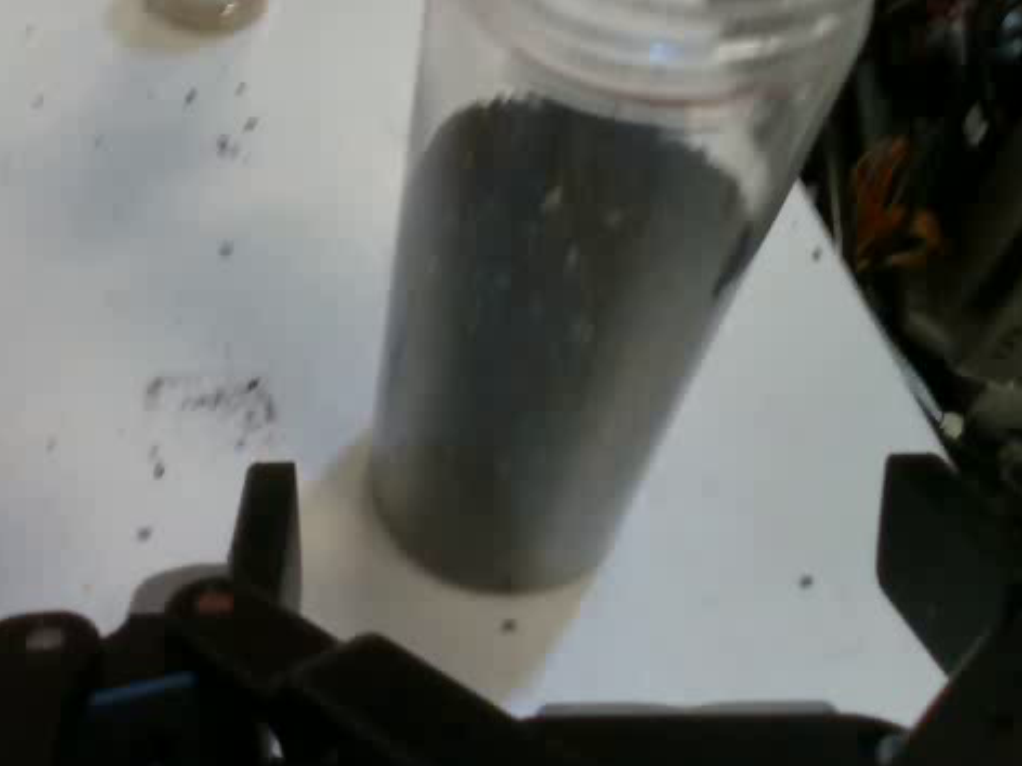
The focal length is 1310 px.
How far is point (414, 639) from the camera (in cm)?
29.6
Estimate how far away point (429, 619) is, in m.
0.299
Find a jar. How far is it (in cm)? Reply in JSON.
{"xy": [657, 50], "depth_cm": 16.5}
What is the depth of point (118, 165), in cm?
37.7
